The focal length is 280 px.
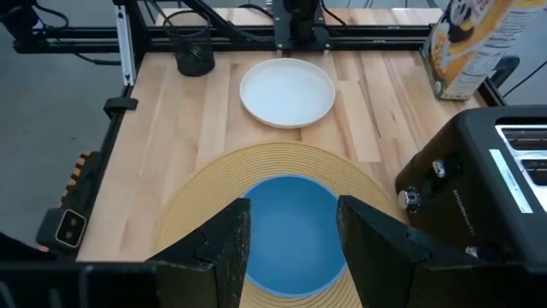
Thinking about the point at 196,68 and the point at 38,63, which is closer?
the point at 196,68

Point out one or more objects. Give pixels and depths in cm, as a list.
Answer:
- bowl (286,215): 39.1 cm

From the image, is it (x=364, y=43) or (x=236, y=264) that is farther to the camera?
(x=364, y=43)

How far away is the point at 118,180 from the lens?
0.45 m

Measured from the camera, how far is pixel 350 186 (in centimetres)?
45.3

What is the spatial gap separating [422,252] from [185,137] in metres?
0.48

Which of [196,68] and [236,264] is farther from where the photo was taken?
[196,68]

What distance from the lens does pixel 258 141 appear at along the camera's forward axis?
1.634ft

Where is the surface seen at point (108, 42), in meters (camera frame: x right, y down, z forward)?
(-0.369, -0.259, 0.624)

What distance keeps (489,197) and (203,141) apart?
0.41 meters

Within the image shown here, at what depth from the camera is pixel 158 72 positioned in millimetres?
595

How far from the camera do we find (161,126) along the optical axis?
0.51 metres

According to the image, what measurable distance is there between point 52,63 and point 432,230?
236.8cm

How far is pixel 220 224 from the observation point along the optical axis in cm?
7.7

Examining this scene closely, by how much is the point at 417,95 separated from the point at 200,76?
46.0 centimetres

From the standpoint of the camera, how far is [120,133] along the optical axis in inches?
19.78

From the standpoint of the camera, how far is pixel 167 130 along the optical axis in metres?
0.51

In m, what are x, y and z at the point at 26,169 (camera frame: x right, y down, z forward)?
(-1.262, 0.072, 1.408)
